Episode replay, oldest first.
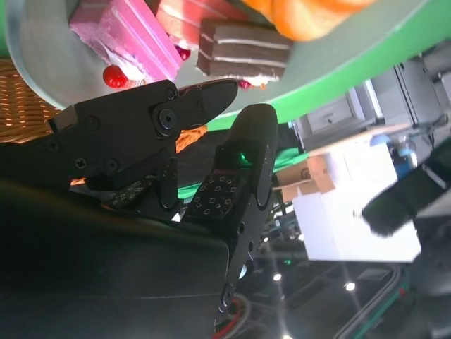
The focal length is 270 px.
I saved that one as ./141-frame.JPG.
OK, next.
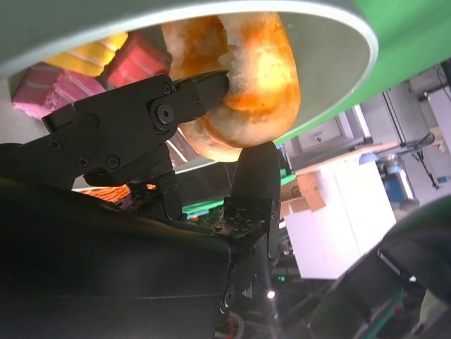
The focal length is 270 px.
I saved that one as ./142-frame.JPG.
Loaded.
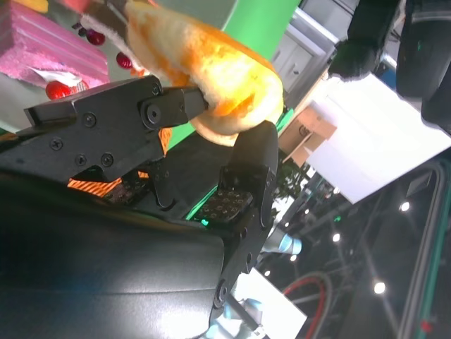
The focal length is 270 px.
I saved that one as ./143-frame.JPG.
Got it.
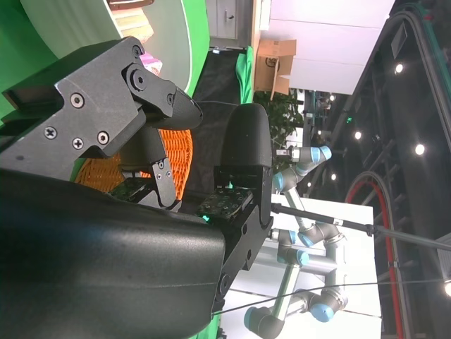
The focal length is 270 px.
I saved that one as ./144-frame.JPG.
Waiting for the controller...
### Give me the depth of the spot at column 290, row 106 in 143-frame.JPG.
approx. 8 feet

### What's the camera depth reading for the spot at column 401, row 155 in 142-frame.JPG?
approx. 8 feet

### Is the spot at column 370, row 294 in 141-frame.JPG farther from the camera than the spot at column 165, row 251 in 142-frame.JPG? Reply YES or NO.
YES

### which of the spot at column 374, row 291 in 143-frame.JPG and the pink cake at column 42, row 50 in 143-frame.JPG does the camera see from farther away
the spot at column 374, row 291 in 143-frame.JPG

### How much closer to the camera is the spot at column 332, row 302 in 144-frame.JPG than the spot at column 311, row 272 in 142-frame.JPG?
4 feet

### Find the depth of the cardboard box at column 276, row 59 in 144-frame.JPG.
approx. 8 feet

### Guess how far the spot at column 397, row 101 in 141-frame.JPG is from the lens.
approx. 7 feet

